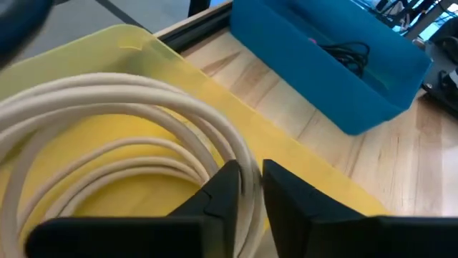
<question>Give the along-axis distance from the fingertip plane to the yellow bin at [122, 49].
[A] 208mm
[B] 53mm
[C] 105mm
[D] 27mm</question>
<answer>C</answer>
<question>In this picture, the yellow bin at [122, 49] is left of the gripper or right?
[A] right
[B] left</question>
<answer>B</answer>
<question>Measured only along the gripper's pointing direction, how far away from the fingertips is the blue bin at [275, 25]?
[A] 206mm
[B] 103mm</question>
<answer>A</answer>
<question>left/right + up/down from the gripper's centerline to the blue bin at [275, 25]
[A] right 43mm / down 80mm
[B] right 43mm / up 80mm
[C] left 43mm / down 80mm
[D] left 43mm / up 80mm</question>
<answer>B</answer>
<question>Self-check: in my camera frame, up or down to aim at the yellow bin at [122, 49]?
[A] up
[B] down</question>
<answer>A</answer>
